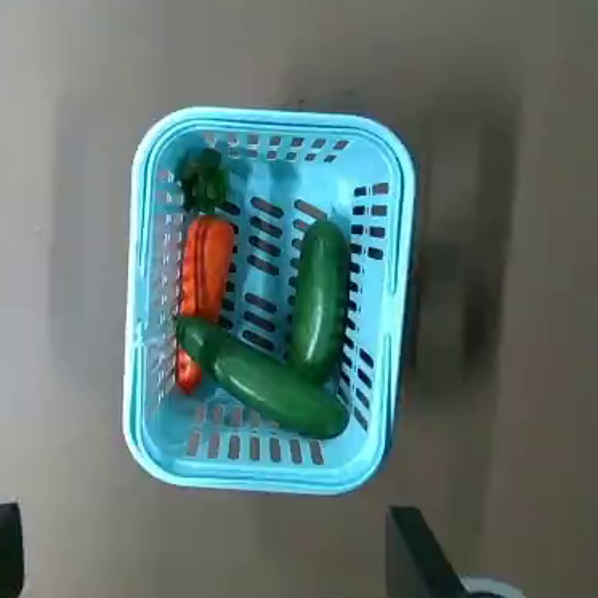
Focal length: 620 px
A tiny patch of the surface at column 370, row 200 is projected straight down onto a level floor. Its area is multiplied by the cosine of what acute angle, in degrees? 85
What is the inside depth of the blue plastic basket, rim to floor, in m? 0.159
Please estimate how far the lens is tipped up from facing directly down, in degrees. 9
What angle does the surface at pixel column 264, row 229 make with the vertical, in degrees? 89
